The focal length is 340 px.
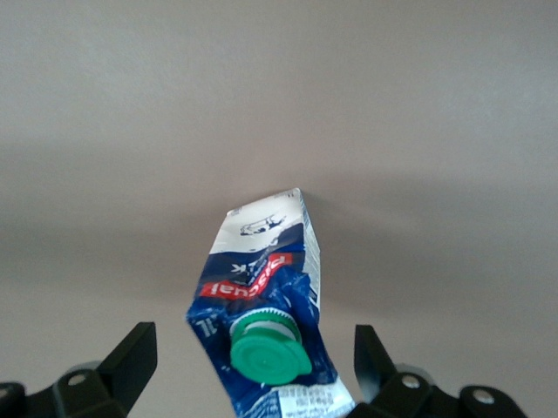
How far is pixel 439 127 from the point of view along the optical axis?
30.8 cm

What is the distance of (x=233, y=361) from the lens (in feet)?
0.469

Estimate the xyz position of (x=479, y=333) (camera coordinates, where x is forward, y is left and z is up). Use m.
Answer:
(0.364, -0.217, -0.134)

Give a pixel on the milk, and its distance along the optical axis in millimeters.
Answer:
(266,261), 182 millimeters

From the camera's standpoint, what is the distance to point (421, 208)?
1.077 ft

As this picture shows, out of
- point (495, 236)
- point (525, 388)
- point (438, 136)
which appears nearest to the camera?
point (438, 136)

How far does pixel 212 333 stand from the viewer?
0.149m

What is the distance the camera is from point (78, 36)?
0.289m

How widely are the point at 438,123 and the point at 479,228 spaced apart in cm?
11.4

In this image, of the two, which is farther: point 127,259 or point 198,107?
point 127,259

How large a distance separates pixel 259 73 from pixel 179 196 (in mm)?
137

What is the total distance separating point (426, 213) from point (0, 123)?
1.348ft

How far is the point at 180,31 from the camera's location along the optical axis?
288mm

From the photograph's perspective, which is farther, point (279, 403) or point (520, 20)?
point (520, 20)

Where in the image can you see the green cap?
[266, 353]

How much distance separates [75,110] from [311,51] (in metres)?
0.220

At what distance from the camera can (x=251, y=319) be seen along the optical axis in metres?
0.143

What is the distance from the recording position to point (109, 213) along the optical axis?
33.1 cm

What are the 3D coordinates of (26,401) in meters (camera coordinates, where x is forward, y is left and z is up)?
(0.103, 0.078, -0.059)
